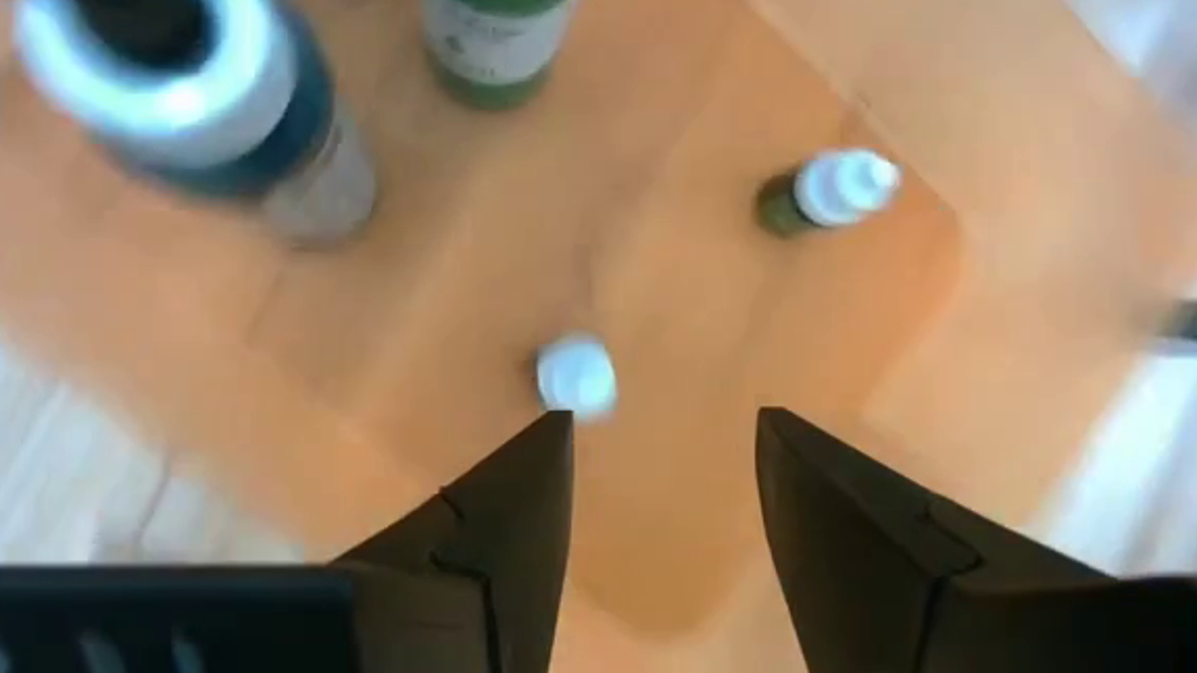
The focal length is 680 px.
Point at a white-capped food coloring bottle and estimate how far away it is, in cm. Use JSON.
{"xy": [578, 380], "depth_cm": 17.1}
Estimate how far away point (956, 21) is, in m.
0.233
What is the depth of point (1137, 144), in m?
0.251
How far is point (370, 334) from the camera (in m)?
0.188
